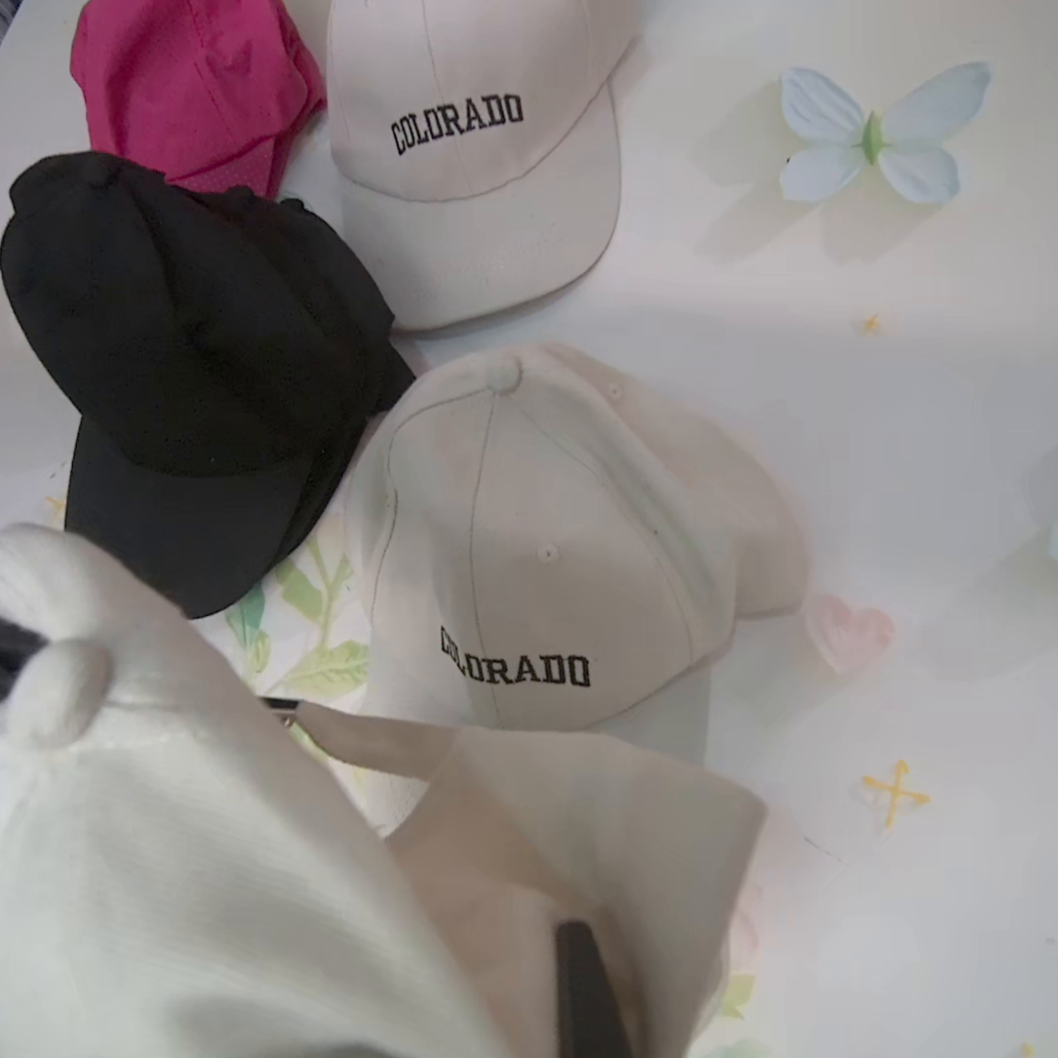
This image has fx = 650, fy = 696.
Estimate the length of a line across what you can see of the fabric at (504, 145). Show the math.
Real size ≈ 18.3 cm
Opposite edges: (332, 145), (617, 145)
Size in pixels = 617 − 332 = 285 px
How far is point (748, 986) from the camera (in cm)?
28.2
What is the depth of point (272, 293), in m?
0.310
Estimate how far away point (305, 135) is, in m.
0.474
